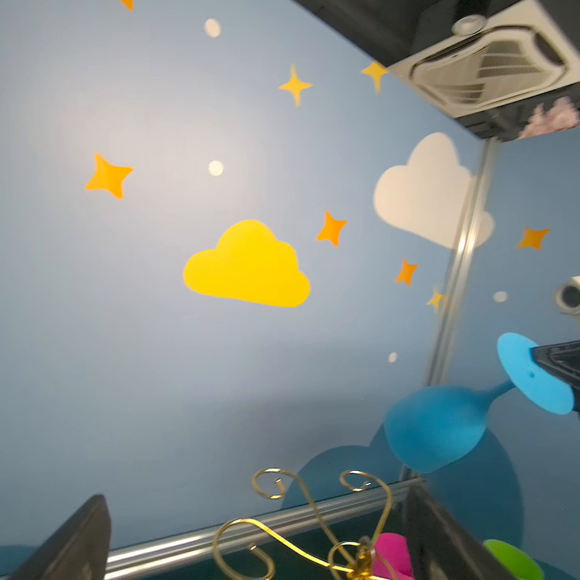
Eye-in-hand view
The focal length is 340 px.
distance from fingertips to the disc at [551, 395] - 0.32 meters
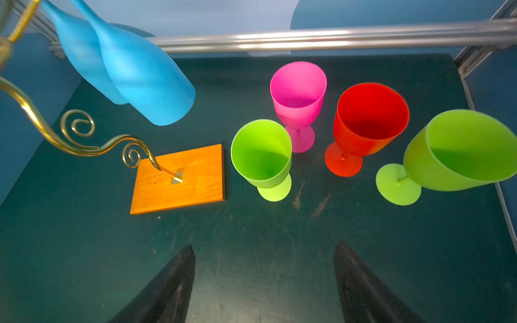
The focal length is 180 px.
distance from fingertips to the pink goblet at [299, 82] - 0.28 meters
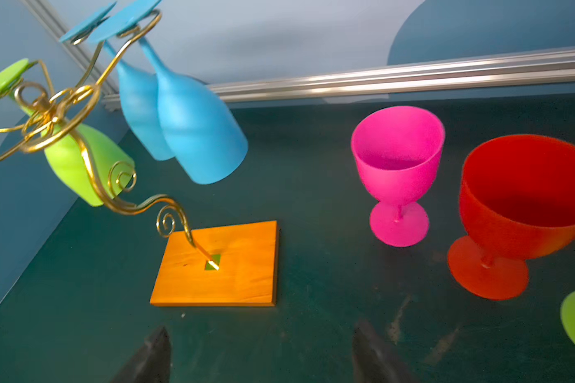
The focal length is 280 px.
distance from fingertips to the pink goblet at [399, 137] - 0.30 meters
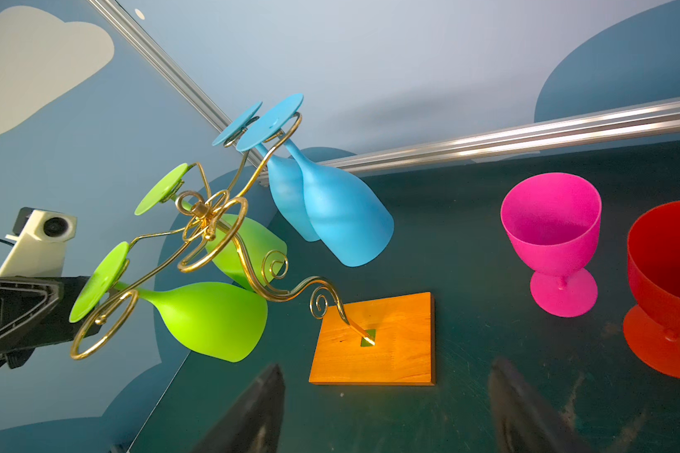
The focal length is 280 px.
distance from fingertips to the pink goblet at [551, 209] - 0.29 meters
